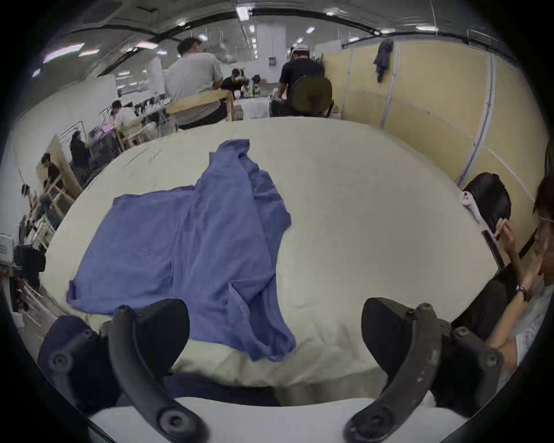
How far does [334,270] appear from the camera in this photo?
22.1cm

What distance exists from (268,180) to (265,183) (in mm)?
16

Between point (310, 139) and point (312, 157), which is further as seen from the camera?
point (310, 139)

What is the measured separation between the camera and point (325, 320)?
0.572 feet

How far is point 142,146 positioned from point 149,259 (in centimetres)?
100.0

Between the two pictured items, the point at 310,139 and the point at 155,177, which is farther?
the point at 310,139

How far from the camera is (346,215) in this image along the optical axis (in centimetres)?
29.3

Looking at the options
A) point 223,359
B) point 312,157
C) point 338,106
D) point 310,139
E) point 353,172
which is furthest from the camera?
point 338,106

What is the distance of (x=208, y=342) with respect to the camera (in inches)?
6.09

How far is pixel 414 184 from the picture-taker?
1.245 ft

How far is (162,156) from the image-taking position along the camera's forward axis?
544 millimetres

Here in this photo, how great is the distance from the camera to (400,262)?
21.9 centimetres

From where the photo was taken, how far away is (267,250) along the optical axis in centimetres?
24.5

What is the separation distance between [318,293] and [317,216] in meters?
0.142

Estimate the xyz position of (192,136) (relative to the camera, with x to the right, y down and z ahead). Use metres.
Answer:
(-0.428, -0.432, 0.687)

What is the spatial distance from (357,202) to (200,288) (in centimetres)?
33.0

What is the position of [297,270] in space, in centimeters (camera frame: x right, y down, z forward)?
(2.8, 6.8, 22.4)

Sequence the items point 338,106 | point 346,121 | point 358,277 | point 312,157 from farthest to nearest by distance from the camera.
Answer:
point 338,106 → point 346,121 → point 312,157 → point 358,277

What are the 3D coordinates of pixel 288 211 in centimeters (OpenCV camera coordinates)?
(2.0, -1.9, 30.1)

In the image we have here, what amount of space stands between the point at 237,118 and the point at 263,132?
145.3 cm

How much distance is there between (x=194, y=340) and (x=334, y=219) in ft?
0.955

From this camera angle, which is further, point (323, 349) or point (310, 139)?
point (310, 139)

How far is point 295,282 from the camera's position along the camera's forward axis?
0.212 metres
